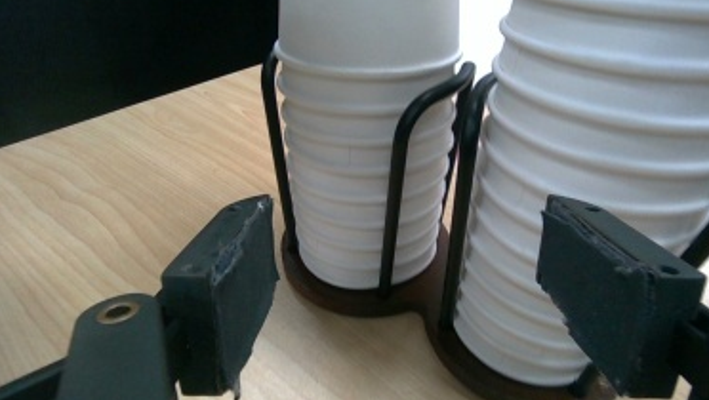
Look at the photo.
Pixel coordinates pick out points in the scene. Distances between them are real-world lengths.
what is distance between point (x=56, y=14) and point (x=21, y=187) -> Looks like 0.820 m.
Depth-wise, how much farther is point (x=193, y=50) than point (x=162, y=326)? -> by 1.094 m
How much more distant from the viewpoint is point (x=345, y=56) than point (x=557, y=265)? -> Looks like 0.074 m.
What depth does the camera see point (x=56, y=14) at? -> Maybe 0.932 m.
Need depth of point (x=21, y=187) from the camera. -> 0.335 m.
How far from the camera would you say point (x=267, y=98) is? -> Close to 0.206 m.
